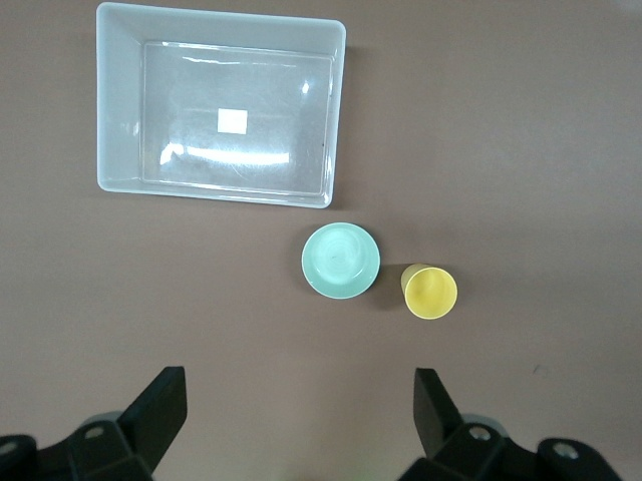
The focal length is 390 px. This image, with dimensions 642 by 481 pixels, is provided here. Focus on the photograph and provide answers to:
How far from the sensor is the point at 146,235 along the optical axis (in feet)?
2.079

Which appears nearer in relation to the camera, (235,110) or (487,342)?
(235,110)

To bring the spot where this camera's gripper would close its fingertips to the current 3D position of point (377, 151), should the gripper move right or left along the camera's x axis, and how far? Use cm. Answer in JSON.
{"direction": "right", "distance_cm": 9.5}

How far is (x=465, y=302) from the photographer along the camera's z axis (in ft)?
2.132

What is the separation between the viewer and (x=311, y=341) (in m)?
0.662

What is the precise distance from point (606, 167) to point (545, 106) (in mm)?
141

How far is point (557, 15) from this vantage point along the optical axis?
58.0 centimetres

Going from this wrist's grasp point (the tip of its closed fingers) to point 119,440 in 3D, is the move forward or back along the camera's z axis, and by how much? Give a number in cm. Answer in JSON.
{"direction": "back", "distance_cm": 6.2}

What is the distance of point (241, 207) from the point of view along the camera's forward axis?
2.056 ft

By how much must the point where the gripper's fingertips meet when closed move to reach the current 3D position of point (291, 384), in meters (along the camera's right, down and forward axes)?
(-0.047, 0.180, 0.509)

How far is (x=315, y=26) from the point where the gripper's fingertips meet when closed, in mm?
481

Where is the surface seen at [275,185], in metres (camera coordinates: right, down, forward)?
(-0.078, -0.094, 0.621)

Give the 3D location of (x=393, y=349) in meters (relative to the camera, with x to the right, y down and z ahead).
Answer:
(0.119, 0.178, 0.663)

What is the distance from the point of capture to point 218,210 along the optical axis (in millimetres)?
627

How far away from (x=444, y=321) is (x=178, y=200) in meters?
0.483

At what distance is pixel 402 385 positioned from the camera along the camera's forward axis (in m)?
0.673

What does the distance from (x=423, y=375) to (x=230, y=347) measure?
0.572m

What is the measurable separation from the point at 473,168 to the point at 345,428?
1.622 feet

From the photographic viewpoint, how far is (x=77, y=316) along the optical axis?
0.655m

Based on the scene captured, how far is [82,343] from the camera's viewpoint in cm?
66.3

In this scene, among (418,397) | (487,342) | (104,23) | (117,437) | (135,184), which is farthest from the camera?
(487,342)

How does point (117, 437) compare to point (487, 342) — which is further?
point (487, 342)

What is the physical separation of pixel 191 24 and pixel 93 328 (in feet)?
1.669

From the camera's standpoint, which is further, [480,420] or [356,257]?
[480,420]

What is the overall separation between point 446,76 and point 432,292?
0.335 metres

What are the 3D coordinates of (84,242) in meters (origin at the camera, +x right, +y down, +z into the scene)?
(-0.394, -0.005, 0.635)

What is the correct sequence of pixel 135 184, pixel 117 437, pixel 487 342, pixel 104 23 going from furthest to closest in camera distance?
pixel 487 342 → pixel 135 184 → pixel 104 23 → pixel 117 437
